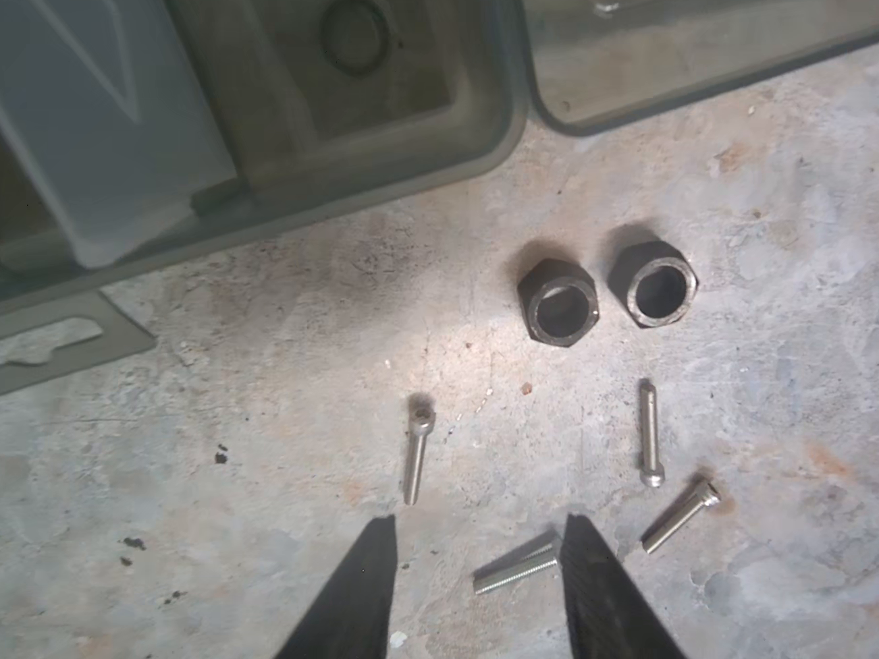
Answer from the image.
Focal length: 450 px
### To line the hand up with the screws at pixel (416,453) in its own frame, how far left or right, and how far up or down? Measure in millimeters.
Left: 22 millimeters, down: 30 millimeters

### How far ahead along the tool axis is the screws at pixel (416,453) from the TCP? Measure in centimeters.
Roughly 4.9 centimeters

